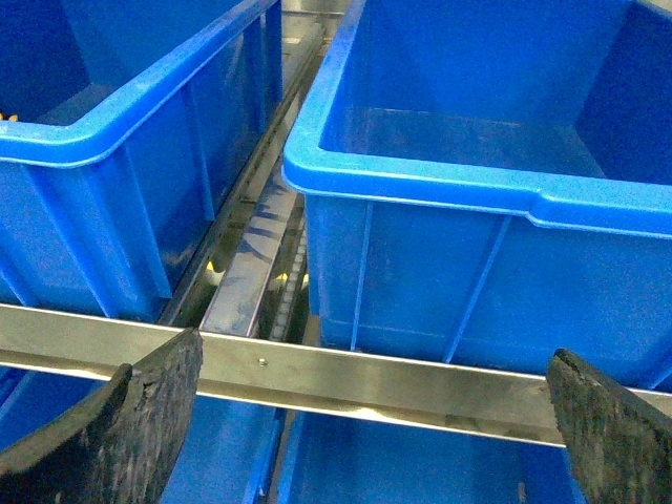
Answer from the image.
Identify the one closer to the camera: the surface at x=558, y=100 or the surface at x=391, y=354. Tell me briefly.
The surface at x=391, y=354, it seems.
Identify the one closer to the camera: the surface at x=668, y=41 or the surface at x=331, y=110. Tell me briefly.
The surface at x=331, y=110, it seems.
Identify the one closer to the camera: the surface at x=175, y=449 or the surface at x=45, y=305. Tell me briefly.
The surface at x=175, y=449, it seems.
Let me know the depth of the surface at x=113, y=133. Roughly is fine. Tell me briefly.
Around 22 centimeters.
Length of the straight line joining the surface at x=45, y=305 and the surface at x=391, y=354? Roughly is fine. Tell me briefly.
Best guess: 27 centimeters.
